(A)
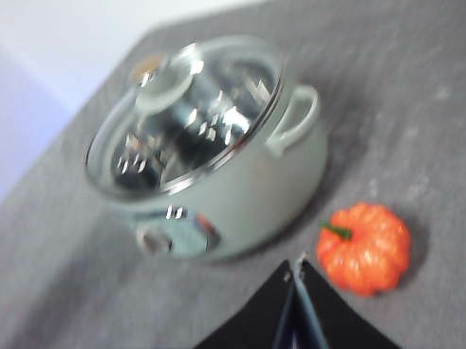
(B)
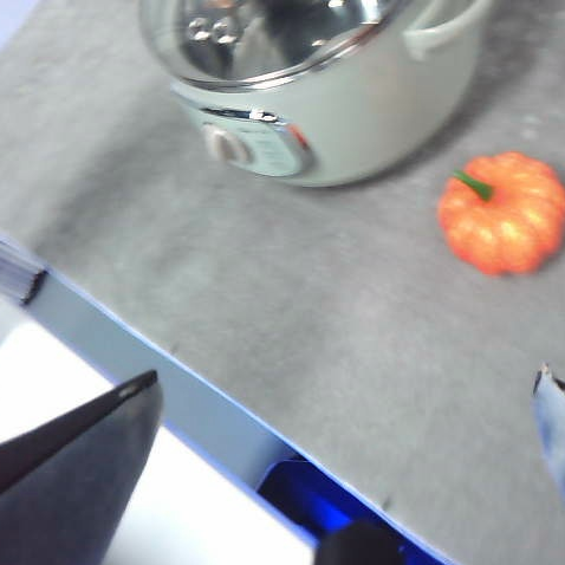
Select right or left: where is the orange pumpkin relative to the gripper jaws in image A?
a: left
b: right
b: right
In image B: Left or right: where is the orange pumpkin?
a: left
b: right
b: right
